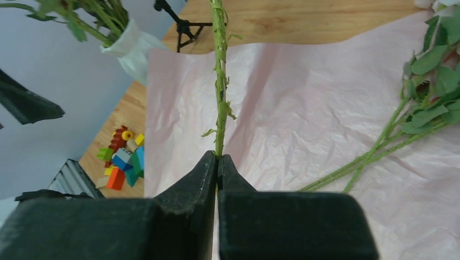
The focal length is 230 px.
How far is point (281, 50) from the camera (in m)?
0.409
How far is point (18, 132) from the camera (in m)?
0.664
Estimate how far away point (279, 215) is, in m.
0.032
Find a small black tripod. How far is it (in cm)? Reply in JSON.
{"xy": [184, 28], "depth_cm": 62.9}
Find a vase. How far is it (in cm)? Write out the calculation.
Position in the image: (129, 49)
Opposite edges: (122, 67), (150, 34)
Apparent span = √((150 - 122)² + (67 - 34)²) = 43 px
Physical span ≈ 7.0 cm
Distance = focal length × physical span / apparent span = 230 × 7.0 / 43 = 37.4 cm
